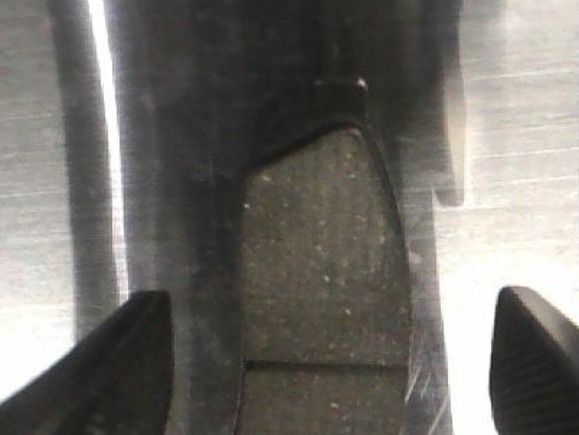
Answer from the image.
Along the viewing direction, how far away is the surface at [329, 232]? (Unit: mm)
133 millimeters.
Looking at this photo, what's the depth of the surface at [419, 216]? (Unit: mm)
144 millimeters.
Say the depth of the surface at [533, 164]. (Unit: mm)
139 millimeters.
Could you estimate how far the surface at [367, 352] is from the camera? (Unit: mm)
141 millimeters.
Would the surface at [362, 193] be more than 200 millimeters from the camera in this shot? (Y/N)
N.
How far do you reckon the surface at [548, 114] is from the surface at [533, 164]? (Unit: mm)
10 millimeters.
